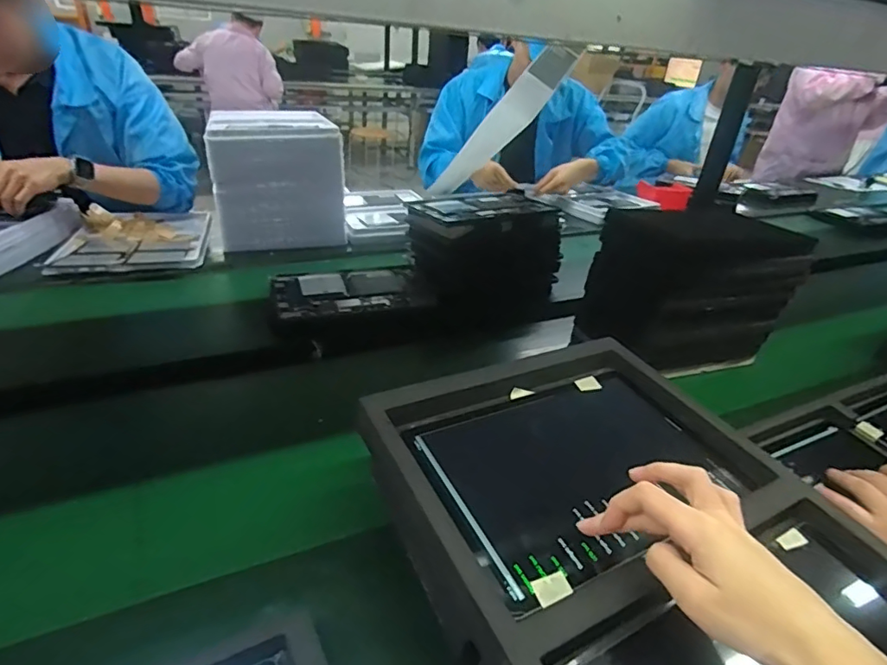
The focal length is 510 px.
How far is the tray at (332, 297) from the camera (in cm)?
85.2
